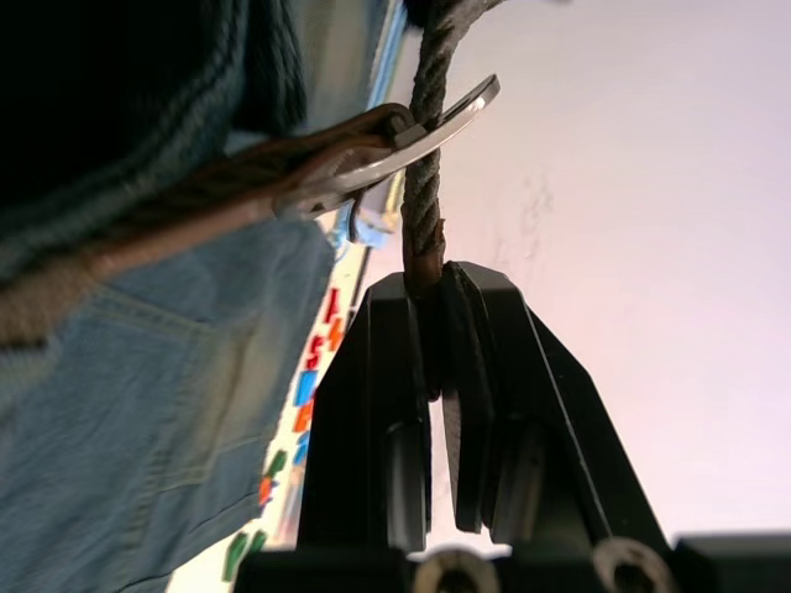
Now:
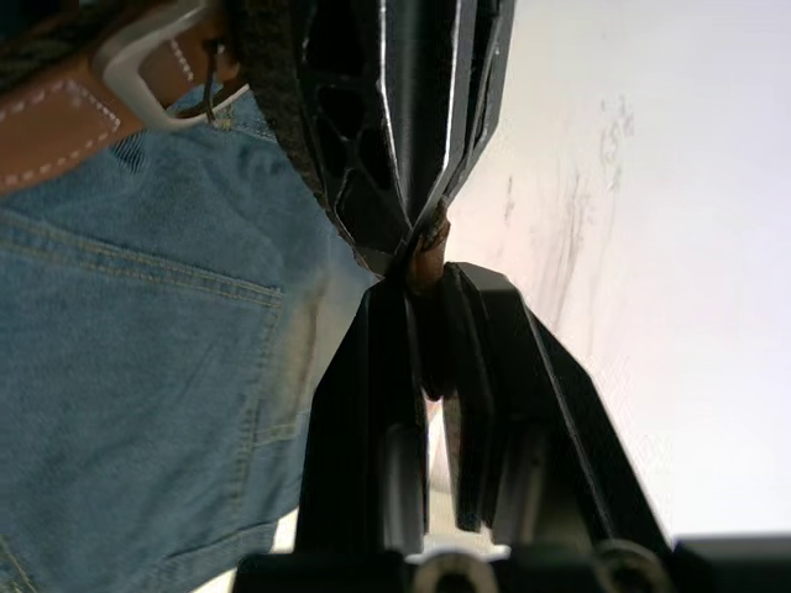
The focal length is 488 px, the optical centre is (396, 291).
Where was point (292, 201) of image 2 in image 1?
[237, 238]
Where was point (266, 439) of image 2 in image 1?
[174, 482]
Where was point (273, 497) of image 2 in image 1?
[172, 547]
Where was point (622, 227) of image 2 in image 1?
[534, 293]
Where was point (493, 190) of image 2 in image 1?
hidden
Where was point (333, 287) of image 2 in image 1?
[262, 325]
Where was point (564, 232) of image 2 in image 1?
hidden
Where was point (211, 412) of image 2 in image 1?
[121, 452]
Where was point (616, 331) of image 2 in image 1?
hidden
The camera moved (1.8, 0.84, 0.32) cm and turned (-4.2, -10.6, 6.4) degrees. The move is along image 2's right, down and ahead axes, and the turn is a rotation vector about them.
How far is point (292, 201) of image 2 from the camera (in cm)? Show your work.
In image 1: (237, 238)
Lens distortion: small
Without the rotation = (237, 238) rotated by (4.2, 10.6, -6.4) degrees = (324, 217)
Parallax in x = 324 − 292 = 32 px
Pixels from centre = 324 − 396 = -72 px
Depth = (focal length × move right − pixels from centre × move ahead) / parallax = (488 × 1.8 − (-72) × 0.32) / 32 = (878.4 − (-23.04)) / 32 = 901.44 / 32 = 28.2 cm
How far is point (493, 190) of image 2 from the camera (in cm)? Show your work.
In image 1: hidden, so can't triangulate
Estimated depth ≈ 66.5 cm
